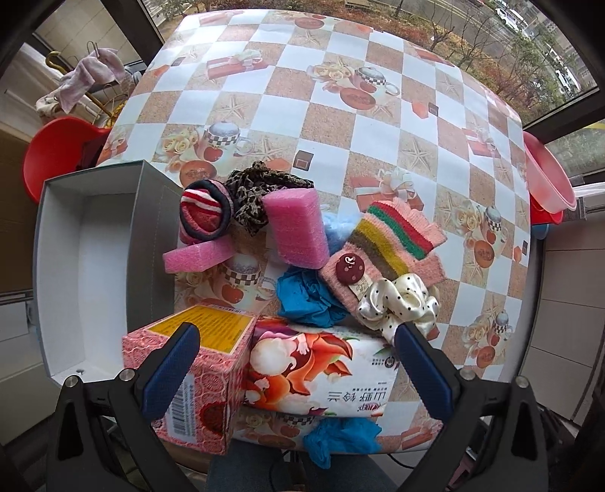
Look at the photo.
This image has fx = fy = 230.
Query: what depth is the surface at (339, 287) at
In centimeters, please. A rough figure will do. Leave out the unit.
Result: 21
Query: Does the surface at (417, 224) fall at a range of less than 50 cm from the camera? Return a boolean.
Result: true
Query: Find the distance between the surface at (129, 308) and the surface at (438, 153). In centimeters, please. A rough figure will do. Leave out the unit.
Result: 42
